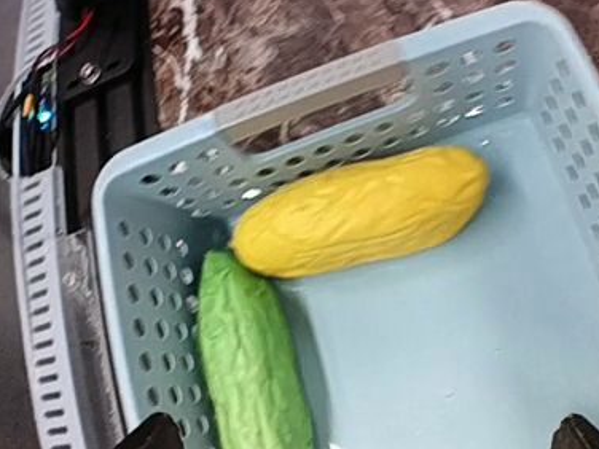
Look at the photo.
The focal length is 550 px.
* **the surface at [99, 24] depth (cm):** 36
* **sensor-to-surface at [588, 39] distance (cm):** 26
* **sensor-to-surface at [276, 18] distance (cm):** 32
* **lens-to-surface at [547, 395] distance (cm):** 22
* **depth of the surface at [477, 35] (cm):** 19
